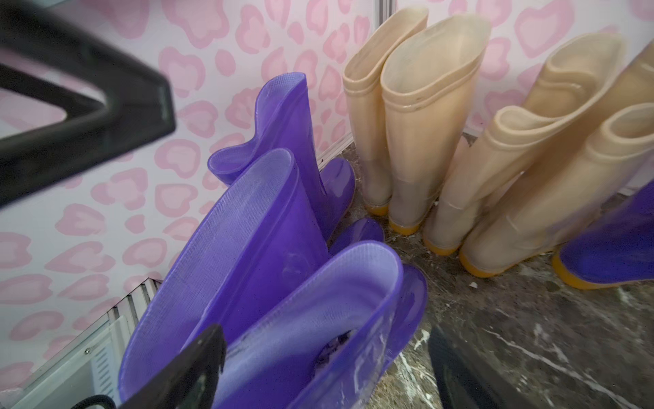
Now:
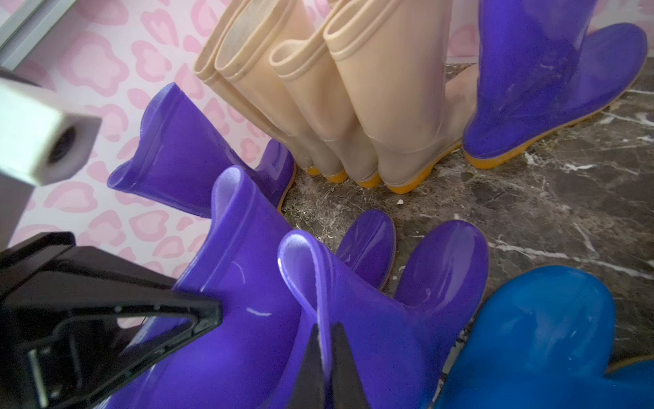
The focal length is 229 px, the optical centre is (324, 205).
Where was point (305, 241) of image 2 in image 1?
moved
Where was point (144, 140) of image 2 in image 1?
[265, 129]
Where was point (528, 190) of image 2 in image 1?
[622, 330]
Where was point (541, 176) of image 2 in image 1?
[636, 320]
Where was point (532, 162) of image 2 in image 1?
[627, 300]
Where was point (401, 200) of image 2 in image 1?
[474, 284]
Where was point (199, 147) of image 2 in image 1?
[301, 153]
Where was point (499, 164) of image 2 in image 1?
[591, 289]
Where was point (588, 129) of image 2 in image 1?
out of view
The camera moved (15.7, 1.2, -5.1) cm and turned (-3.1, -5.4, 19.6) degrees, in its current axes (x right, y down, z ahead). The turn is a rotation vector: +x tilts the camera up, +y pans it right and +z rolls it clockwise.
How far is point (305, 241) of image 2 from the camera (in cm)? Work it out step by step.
Match in image 1: it moved, so can't triangulate
Depth ≈ 10.2 cm
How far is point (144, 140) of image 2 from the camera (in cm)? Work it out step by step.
Match in image 1: (265, 129)
Lens distortion: small
Corrected for the turn = (265, 129) rotated by (3.1, 5.4, -19.6) degrees = (263, 138)
Parallax in x = 263 - 144 = 119 px
Pixels from centre = 263 - 324 = -61 px
Depth = (focal length * move right - pixels from centre * move ahead) / parallax = (229 * 15.7 - (-61) * (-5.1)) / 119 = (3595.3 - 311.1) / 119 = 3284.2 / 119 = 27.6 cm
